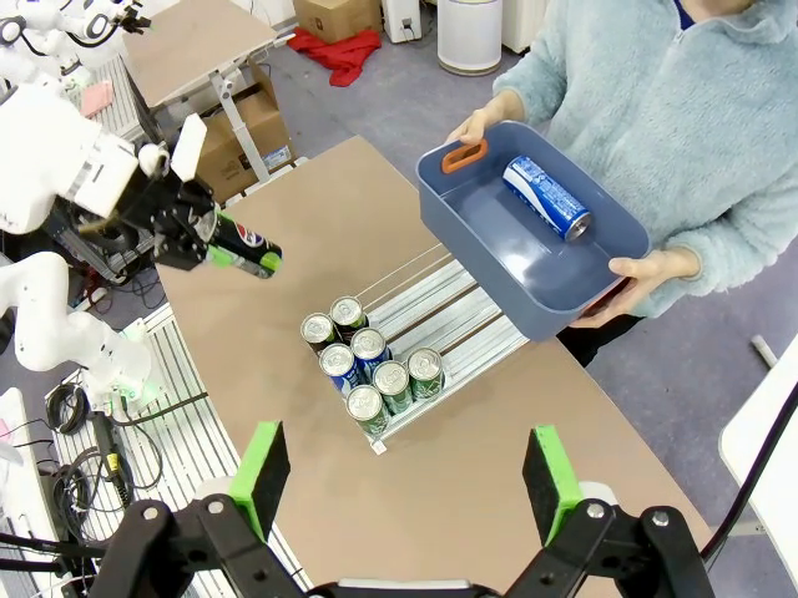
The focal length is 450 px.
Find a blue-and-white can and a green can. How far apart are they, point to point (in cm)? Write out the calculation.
Blue-and-white can: at (528, 180), depth ≈ 60.2 cm
Green can: at (367, 410), depth ≈ 62.3 cm
Offset across the image ≈ 39.9 cm
Depth offset = 62.3 - 60.2 = 2.1 cm
Distance = sqrt(offset across the image^2 + depth offset^2) = sqrt(39.9^2 + 2.1^2) = 40.0 cm
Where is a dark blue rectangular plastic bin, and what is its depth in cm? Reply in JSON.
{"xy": [544, 279], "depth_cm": 58.9}
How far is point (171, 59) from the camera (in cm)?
157.6
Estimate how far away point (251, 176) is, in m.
2.175
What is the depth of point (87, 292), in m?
2.021
